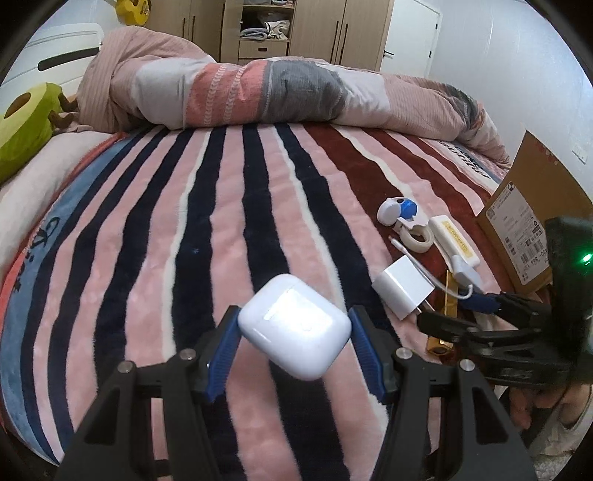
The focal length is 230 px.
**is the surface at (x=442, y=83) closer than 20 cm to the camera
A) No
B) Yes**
A

